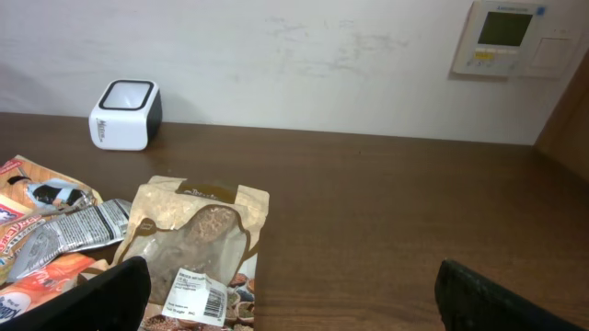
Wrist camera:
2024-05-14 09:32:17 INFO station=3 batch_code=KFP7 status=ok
Estimate, in the real 3D scene, the distance from pixel x=247, y=203 to pixel x=231, y=281.
Around 11.4 centimetres.
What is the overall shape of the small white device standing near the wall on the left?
Boxy, like a cube
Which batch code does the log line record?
The batch code recorded is KFP7.
Now find how far the pouch seen at x=199, y=244 is from the scanner seen at x=124, y=114.
approx 30.1 centimetres
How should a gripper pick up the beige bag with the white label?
Gently pinch it by an edge
Does the scanner seen at x=124, y=114 fall at a range of less than 31 centimetres from the camera? Yes or no?
No
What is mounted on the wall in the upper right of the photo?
A white control panel with a screen
Which is nearer to the camera, would you say: pixel x=469, y=209 or the pouch seen at x=199, y=244?
the pouch seen at x=199, y=244
